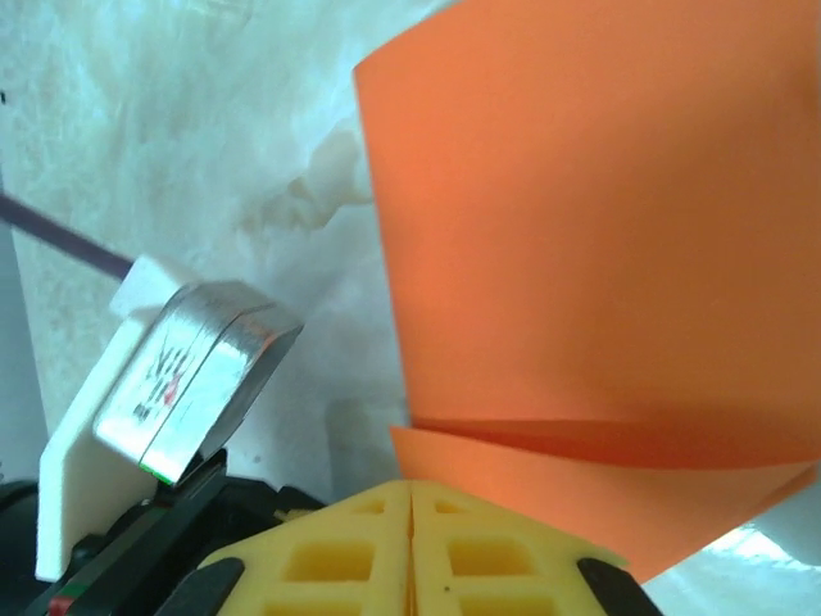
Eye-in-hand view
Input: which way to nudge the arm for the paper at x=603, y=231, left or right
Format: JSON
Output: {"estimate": "right"}
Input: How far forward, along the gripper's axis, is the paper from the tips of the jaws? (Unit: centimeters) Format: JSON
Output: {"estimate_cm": 3.5}
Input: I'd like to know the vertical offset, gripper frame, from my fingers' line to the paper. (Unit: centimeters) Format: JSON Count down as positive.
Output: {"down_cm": -4.1}
